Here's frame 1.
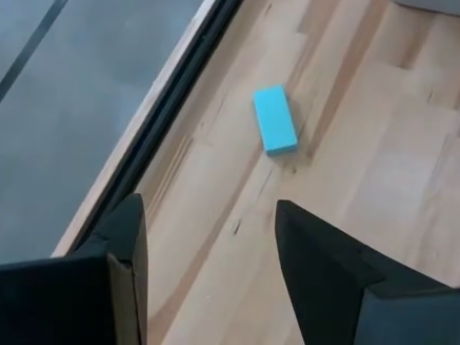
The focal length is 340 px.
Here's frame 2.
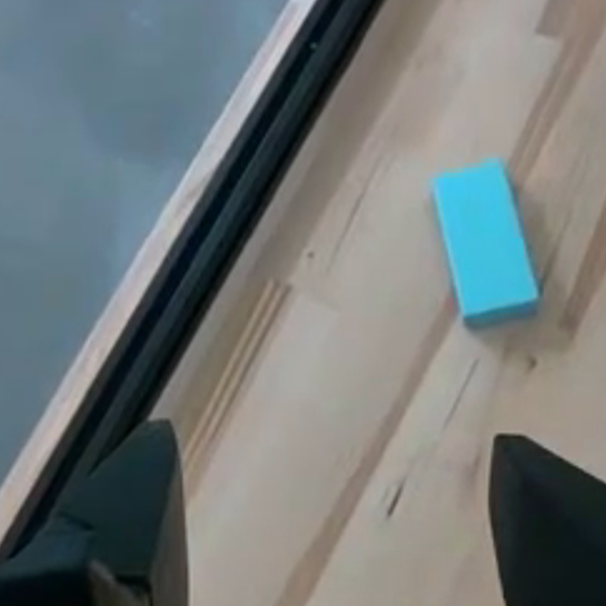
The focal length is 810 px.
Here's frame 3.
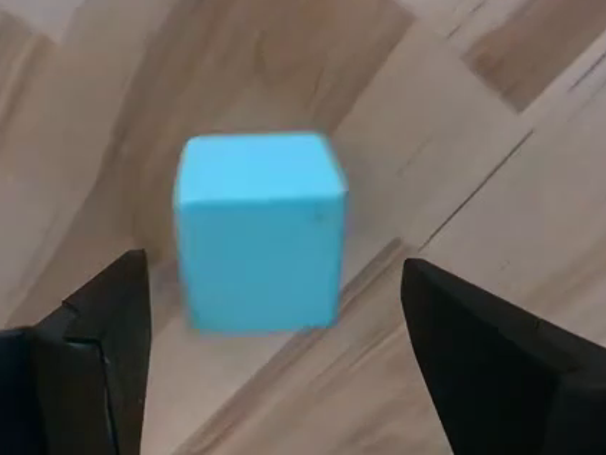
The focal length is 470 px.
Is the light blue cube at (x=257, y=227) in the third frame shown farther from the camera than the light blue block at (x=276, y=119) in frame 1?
no
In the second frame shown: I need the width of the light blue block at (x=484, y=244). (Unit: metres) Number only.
0.031
